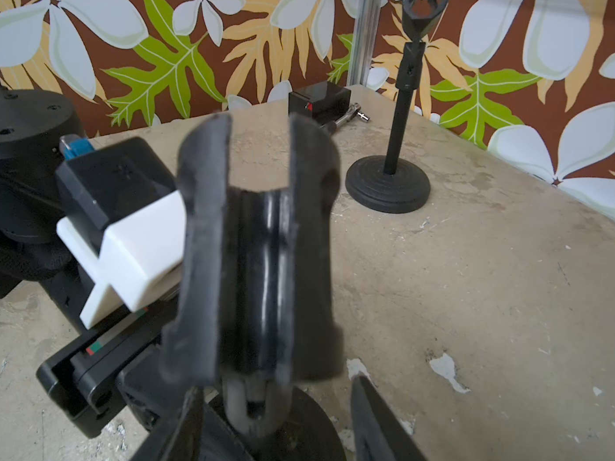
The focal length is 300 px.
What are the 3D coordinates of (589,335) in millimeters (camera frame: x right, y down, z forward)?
(247, 87, 293)

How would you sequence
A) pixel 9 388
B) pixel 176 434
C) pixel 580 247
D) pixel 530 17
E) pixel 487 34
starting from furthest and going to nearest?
pixel 487 34 → pixel 530 17 → pixel 580 247 → pixel 9 388 → pixel 176 434

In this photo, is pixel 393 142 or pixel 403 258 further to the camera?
pixel 393 142

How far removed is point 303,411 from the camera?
149mm

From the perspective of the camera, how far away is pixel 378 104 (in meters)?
0.654

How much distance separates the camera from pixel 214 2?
0.526 metres

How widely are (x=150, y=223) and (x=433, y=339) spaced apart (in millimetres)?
264

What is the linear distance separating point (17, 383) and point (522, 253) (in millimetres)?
504

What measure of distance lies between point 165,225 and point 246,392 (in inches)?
2.08

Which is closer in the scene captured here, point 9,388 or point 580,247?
point 9,388

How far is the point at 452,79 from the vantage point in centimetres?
58.4

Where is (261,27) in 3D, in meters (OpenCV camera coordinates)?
(-0.097, -0.389, 0.596)

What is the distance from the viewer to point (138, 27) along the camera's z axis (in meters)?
0.484

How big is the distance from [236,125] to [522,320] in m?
0.500

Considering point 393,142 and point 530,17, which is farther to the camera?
point 530,17

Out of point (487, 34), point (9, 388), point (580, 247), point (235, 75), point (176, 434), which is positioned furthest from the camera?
point (235, 75)

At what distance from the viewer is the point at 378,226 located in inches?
14.84

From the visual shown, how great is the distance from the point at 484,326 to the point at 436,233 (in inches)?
4.53

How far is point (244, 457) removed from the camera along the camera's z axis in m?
0.122

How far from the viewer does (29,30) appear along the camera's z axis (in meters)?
0.412

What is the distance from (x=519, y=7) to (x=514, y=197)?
0.869ft

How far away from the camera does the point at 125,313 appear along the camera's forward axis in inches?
5.46

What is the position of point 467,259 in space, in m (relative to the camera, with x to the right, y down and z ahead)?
(0.173, 0.029, 0.348)
